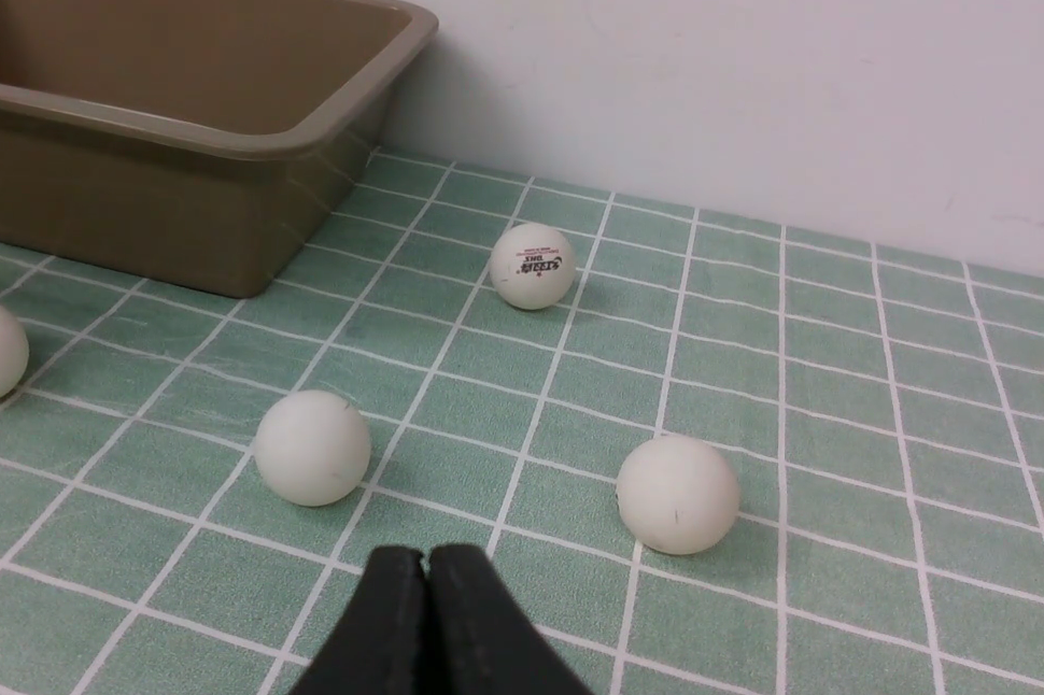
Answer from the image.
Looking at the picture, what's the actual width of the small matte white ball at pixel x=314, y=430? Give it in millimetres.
approximately 39 millimetres
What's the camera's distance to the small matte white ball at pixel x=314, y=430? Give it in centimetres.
approximately 32.6 centimetres
